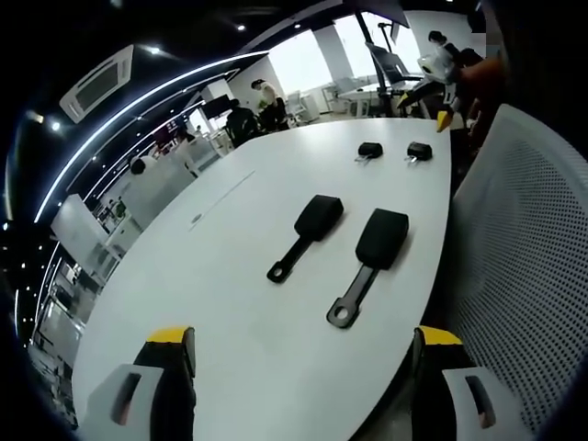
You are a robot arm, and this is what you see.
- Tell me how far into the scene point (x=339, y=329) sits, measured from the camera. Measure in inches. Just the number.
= 7.5
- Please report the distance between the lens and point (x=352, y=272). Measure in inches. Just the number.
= 9.3
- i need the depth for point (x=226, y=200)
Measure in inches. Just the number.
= 20.6
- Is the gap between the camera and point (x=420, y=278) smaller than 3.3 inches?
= No
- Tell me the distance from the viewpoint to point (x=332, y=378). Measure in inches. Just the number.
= 6.1
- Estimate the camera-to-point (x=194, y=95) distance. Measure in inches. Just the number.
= 158.4
